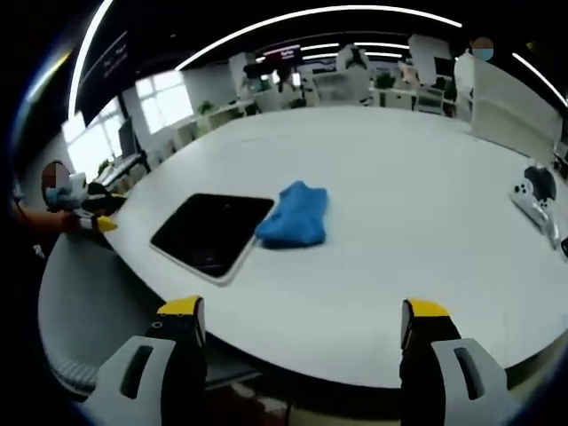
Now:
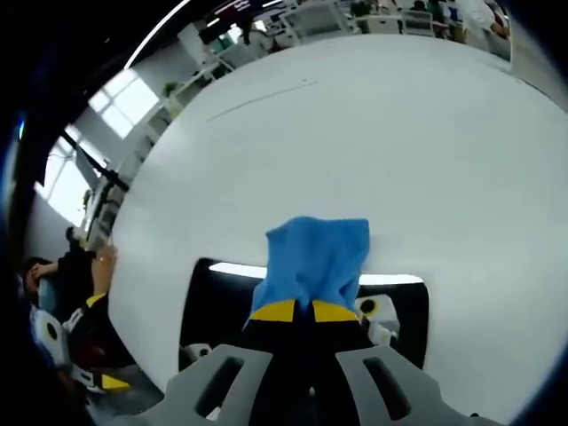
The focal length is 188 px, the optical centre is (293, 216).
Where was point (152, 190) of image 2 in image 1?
[176, 171]
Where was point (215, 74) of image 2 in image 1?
[247, 110]
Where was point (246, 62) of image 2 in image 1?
[271, 110]
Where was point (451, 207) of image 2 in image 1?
[309, 185]
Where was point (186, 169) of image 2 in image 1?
[203, 164]
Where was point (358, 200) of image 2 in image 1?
[269, 180]
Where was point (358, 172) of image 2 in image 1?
[276, 172]
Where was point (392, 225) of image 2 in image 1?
[276, 188]
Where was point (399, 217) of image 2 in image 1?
[281, 186]
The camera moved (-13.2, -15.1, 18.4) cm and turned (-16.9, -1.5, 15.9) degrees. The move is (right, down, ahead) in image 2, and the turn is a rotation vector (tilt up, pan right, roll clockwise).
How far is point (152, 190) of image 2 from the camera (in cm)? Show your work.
Match in image 1: (176, 171)
Lens distortion: too large to triangulate
Depth ≈ 37.8 cm
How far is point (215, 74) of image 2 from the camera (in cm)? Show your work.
Match in image 1: (247, 110)
Lens distortion: too large to triangulate
Depth ≈ 277.4 cm
